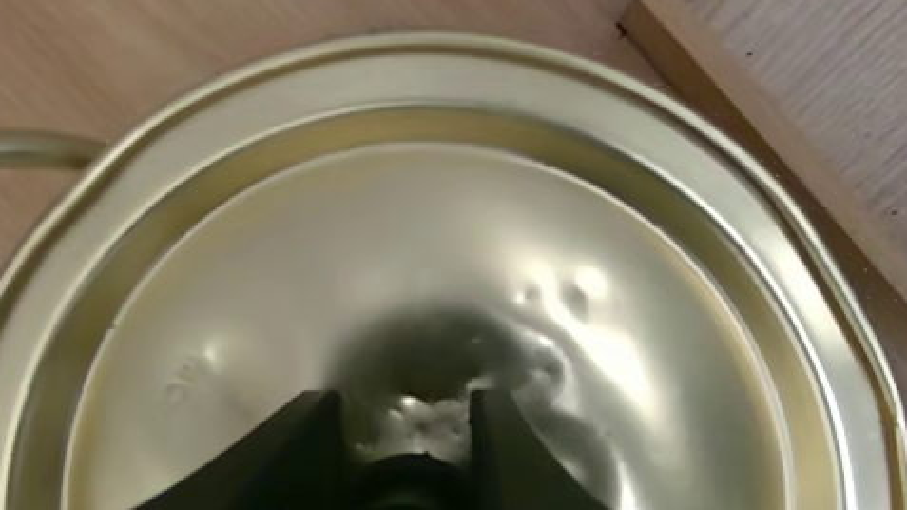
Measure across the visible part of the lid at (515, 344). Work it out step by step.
True span: about 16.3 cm
Edge pixels: (1, 282), (892, 391)
Span in pixels = sqrt((892 - 1)^2 + (391 - 282)^2) = 898 px
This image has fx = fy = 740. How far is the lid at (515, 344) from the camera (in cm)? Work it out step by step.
Depth = focal length * true span / span in pixels = 740 * 16.3 / 898 = 13.4 cm
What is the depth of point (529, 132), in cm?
13.6
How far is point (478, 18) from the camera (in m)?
0.21
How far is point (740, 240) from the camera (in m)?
0.13
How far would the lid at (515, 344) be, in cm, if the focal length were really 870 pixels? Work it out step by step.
Depth = focal length * true span / span in pixels = 870 * 16.3 / 898 = 15.8 cm
